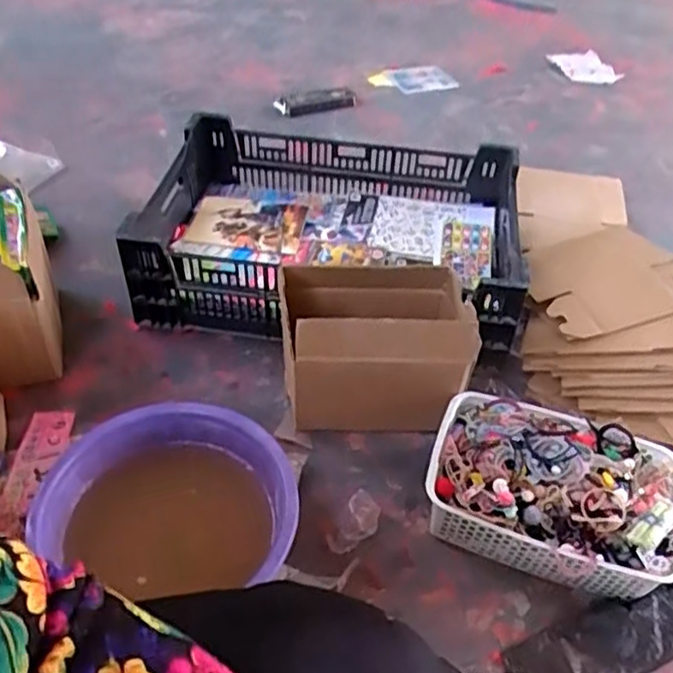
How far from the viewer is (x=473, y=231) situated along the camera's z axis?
117.4cm

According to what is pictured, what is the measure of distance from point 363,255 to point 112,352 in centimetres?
44.4

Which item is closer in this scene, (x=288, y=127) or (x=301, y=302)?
(x=301, y=302)

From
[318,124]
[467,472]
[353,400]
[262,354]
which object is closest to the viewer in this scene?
[467,472]

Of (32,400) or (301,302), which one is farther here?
(32,400)

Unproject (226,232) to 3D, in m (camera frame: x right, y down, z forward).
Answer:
(-0.194, -0.184, 1.177)

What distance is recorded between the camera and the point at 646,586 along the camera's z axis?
2.526 feet

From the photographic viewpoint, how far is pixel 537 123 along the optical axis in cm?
160.6

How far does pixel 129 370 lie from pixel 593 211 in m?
0.922

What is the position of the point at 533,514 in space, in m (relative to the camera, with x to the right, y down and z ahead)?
(0.226, 0.204, 0.767)

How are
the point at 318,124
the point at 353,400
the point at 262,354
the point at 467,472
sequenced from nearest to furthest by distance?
the point at 467,472, the point at 353,400, the point at 262,354, the point at 318,124

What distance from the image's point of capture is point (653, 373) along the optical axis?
3.060 ft

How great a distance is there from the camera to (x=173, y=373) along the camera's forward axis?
104.6cm

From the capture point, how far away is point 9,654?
23.8 cm

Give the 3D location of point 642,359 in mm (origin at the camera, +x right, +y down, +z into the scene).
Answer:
(432, 32, 942)

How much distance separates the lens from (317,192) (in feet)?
4.137

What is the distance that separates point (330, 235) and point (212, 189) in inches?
10.13

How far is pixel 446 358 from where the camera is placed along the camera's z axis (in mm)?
846

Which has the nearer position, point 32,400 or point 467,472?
point 467,472

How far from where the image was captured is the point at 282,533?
29.40 inches

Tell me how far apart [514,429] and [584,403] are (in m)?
0.189

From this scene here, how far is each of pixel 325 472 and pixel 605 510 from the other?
0.365 metres

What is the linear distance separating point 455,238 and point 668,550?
597mm
